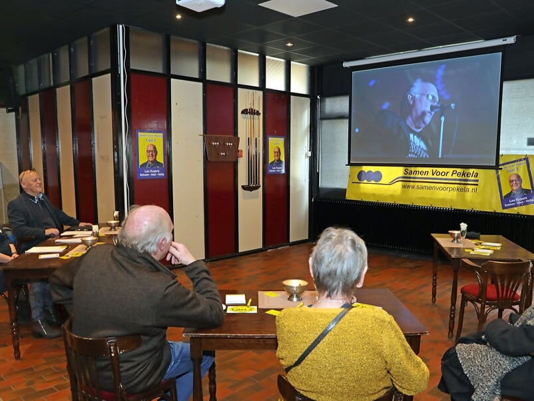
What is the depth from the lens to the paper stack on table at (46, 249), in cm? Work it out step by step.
Opposite edges: (27, 250), (65, 249)
Physical span parallel to the image plane ≈ 32.4 cm
Span in the image = √((65 - 27)² + (250 - 249)²) = 38 px
Focal length ≈ 430 px
Depth = focal length · physical span / span in the image = 430 · 32.4 / 38 = 366.6 cm
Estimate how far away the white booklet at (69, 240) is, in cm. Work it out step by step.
Opposite edges: (54, 241), (81, 240)
Physical span parallel to the image plane ≈ 24.7 cm
Span in the image = √((81 - 54)² + (241 - 240)²) = 27 px
Depth = focal length · physical span / span in the image = 430 · 24.7 / 27 = 393.4 cm
